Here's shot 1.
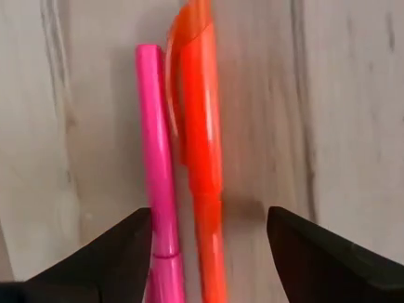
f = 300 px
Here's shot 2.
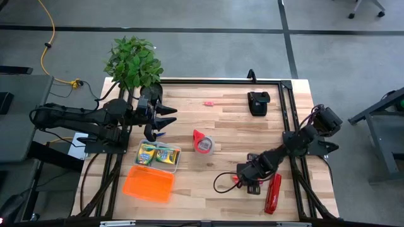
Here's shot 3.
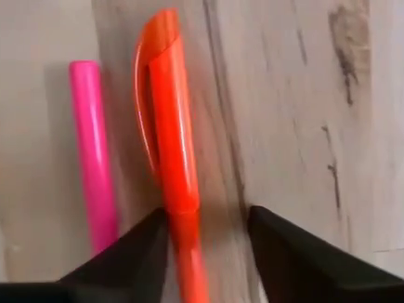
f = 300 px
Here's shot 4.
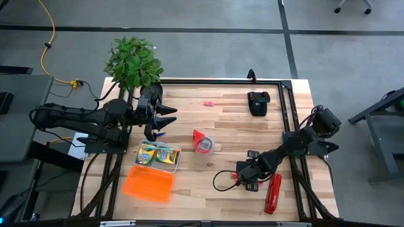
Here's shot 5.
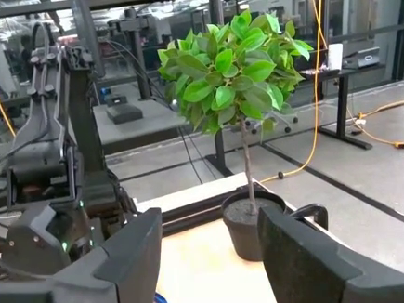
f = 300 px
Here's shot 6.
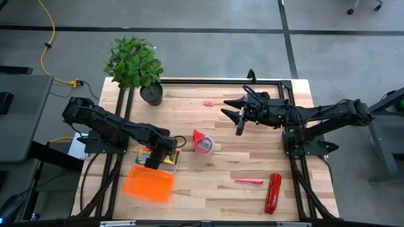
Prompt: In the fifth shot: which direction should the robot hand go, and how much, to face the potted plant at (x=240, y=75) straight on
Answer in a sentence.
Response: To point right at the potted plant at (x=240, y=75), I need to shift 2 in to the right and 1 in up.

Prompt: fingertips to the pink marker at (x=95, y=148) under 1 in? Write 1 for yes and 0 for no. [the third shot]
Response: 0

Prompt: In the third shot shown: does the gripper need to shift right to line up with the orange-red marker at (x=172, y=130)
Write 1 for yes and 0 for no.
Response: 0

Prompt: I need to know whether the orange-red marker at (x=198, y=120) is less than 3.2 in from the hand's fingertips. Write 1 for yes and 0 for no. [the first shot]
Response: 1

